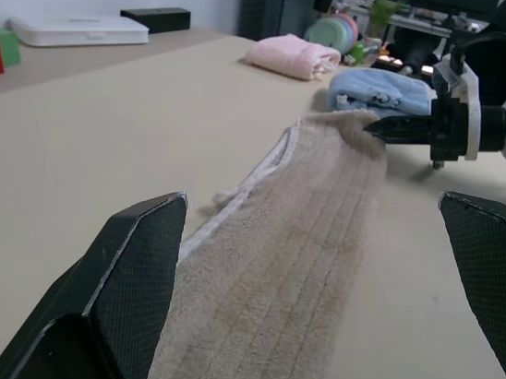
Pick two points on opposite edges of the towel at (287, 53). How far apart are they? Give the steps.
Real size ≈ 16.2 cm
Edges: (255, 43), (333, 69)
Size in pixels = √((333 − 255)² + (69 − 43)²) = 82 px
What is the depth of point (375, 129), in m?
0.410
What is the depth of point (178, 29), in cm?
78.9
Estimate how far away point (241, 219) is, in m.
0.271
